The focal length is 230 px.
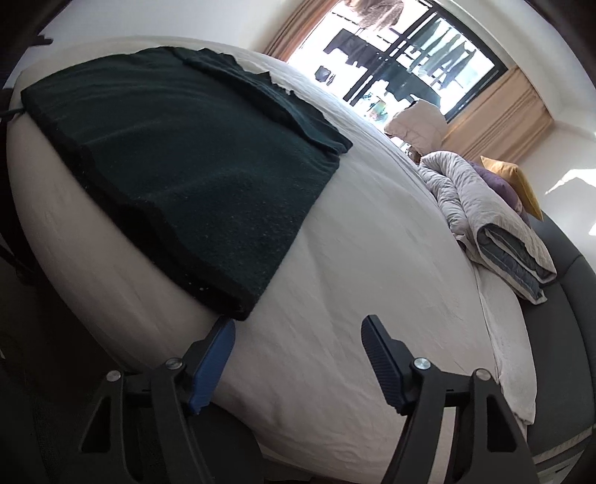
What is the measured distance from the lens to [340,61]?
2.421 m

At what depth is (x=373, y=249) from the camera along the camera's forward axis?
0.280 meters

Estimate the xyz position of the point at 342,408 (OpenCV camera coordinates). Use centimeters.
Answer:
(3.2, 10.7, 13.5)

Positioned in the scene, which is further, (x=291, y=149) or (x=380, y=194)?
(x=380, y=194)

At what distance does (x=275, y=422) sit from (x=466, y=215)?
1.006 metres

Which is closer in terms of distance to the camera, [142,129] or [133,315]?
[133,315]

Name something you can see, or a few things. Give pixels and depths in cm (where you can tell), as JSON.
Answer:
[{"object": "garment", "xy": [186, 168], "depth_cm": 16.1}, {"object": "folded grey duvet", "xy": [495, 220]}, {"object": "dark headboard", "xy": [570, 298]}]

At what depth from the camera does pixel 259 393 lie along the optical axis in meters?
0.116

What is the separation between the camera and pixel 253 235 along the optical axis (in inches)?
6.78

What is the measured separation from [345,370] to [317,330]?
3.8 cm

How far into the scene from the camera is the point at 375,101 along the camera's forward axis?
2533 millimetres

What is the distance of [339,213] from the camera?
0.919 ft

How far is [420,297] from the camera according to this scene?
30.6cm

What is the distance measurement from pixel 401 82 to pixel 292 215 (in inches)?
133.98

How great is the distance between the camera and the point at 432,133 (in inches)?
66.43

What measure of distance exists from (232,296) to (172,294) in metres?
0.037

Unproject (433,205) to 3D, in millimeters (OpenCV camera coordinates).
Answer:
(538, -206, 782)

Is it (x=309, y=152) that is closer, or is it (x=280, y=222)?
(x=280, y=222)
